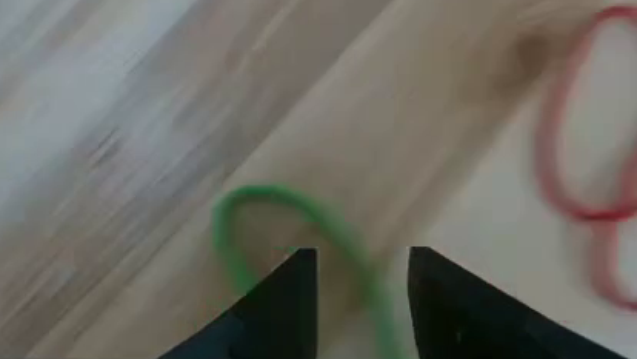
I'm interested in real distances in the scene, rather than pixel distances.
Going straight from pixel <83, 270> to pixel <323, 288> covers 2in.
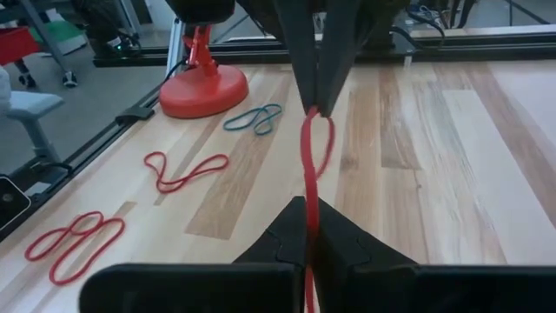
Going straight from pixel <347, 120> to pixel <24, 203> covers 15in.
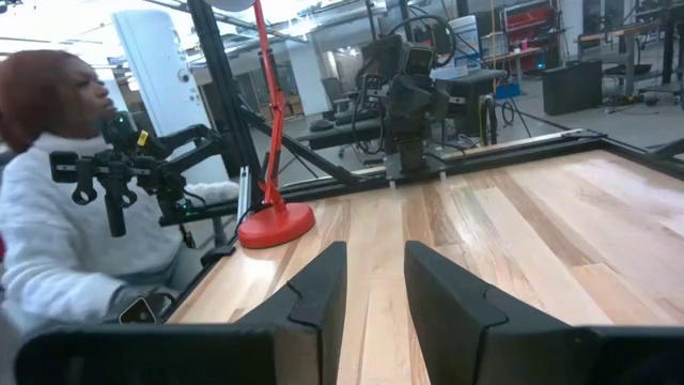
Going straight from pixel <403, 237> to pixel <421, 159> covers 10in.
